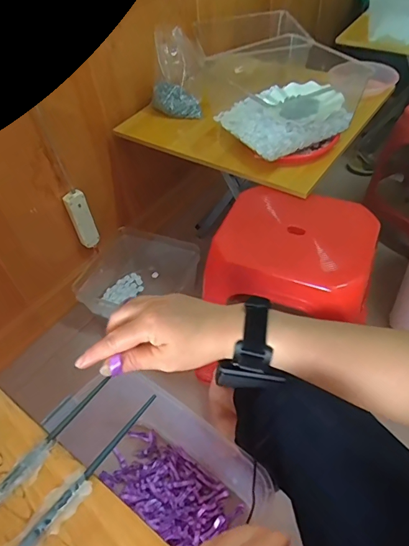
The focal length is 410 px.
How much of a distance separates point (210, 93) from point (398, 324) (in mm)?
822

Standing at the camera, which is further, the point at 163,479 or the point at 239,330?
the point at 163,479

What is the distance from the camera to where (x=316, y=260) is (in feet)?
2.767

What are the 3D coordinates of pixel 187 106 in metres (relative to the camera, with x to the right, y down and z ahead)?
(-0.049, -0.483, 1.177)

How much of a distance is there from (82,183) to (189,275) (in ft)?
1.420

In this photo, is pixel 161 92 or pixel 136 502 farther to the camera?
pixel 161 92

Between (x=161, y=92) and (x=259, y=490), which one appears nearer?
(x=259, y=490)

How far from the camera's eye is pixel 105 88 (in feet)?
3.683

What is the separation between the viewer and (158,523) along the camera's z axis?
0.894m

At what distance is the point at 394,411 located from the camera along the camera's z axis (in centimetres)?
36.3

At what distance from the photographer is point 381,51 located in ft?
4.875

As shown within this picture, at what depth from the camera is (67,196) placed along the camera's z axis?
115.0 centimetres

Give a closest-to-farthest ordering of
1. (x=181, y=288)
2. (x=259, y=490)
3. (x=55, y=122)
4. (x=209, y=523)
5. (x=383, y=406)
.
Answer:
(x=383, y=406)
(x=259, y=490)
(x=209, y=523)
(x=55, y=122)
(x=181, y=288)

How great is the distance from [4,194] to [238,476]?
2.951 ft

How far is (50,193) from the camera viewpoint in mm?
1124

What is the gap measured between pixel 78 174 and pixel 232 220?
0.546 m

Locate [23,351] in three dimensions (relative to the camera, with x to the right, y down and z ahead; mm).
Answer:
(-561, 243, 1265)

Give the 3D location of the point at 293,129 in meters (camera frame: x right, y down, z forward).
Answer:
(0.214, -0.344, 0.976)

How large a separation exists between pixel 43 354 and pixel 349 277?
3.269 ft

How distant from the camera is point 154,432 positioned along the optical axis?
1063 millimetres

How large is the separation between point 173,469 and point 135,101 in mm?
1013

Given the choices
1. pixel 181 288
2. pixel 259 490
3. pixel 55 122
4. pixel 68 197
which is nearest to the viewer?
pixel 259 490

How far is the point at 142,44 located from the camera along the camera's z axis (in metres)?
1.091
